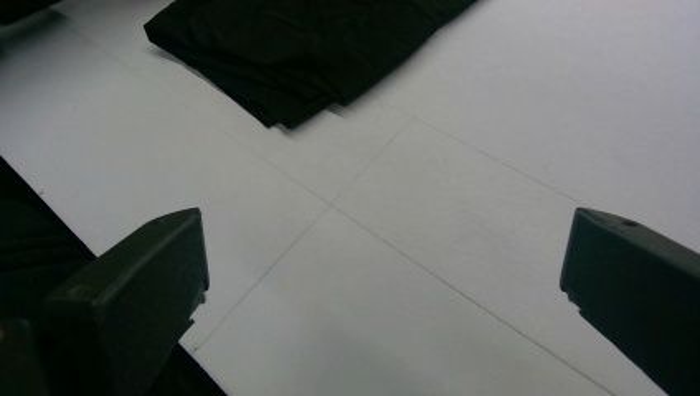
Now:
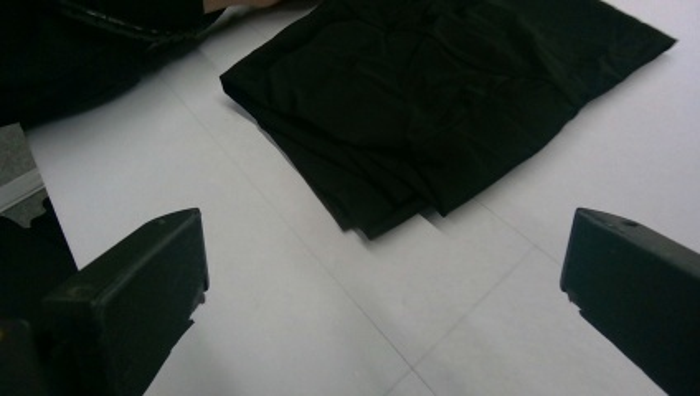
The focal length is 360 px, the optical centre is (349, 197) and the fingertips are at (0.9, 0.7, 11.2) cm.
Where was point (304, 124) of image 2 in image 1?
[225, 55]
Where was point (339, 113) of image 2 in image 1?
[253, 44]
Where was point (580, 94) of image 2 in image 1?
[437, 13]
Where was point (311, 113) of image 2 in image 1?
[229, 46]
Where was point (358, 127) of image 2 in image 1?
[270, 52]
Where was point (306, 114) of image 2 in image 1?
[225, 46]
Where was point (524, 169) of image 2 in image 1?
[401, 69]
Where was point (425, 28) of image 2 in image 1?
out of view
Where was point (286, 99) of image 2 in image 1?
[206, 37]
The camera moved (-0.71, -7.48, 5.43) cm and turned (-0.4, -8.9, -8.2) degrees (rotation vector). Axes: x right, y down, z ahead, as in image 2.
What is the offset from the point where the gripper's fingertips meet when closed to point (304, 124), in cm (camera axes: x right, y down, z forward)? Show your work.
Same point in image 1: (225, 55)
Lens distortion: small
Without the rotation = (225, 55) rotated by (0.4, 8.9, 8.2) degrees = (305, 45)
Shift in y = 45 - 124 = -79 px
Pixels from centre = 45 - 197 = -152 px
Depth = (focal length * move down - pixels from centre * move ahead) / shift = (360 * (-7.48) - (-152) * 5.43) / (-79) = (-2692.8 - (-825.36)) / (-79) = -1867.44 / (-79) = 23.6 cm
Right of the camera = (x - centre x) * depth / focal length = (304 - 349) * 23.6 / 360 = -3.0 cm
Down from the camera = (y - centre y) * depth / focal length = (124 - 197) * 23.6 / 360 = -4.8 cm
Offset = (right, down, depth) - fingertips = (-3.0, -4.8, 23.6) - (0.9, 0.7, 11.2) = (-3.9, -5.5, 12.4) cm
Between the fingers? no
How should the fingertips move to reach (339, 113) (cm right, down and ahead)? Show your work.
Same point in image 1: (253, 44)
Lens distortion: small
Without the rotation = (253, 44) rotated by (0.4, 8.9, 8.2) degrees = (333, 37)
Shift in y = 37 - 113 = -76 px
Pixels from centre = 37 - 197 = -160 px
Depth = (focal length * move down - pixels from centre * move ahead) / shift = (360 * (-7.48) - (-160) * 5.43) / (-76) = (-2692.8 - (-868.8)) / (-76) = -1824 / (-76) = 24.0 cm
Right of the camera = (x - centre x) * depth / focal length = (339 - 349) * 24.0 / 360 = -0.7 cm
Down from the camera = (y - centre y) * depth / focal length = (113 - 197) * 24.0 / 360 = -5.6 cm
Offset = (right, down, depth) - fingertips = (-0.7, -5.6, 24.0) - (0.9, 0.7, 11.2) = (-1.6, -6.3, 12.8) cm
Between the fingers? no
